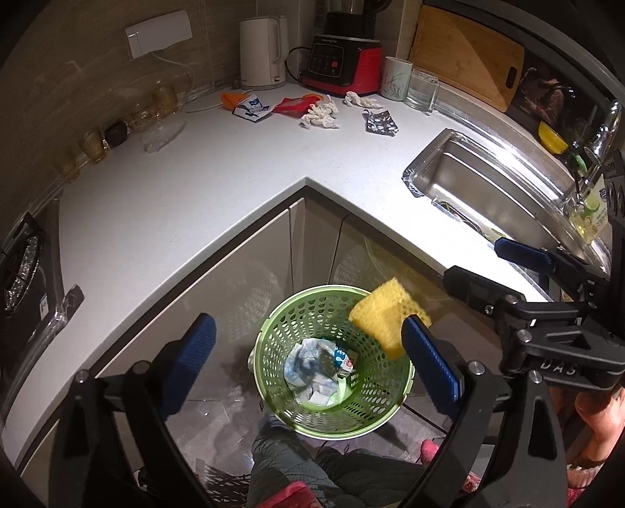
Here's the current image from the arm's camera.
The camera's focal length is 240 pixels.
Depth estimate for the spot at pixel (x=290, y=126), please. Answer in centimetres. Maybe 44.5 cm.
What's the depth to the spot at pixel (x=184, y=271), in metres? Maybe 0.261 m.
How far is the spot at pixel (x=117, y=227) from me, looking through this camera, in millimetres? About 289 mm.
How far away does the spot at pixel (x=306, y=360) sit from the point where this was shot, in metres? Maybe 0.543 m.
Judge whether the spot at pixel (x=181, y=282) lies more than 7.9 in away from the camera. Yes.
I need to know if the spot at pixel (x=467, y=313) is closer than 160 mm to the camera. No.
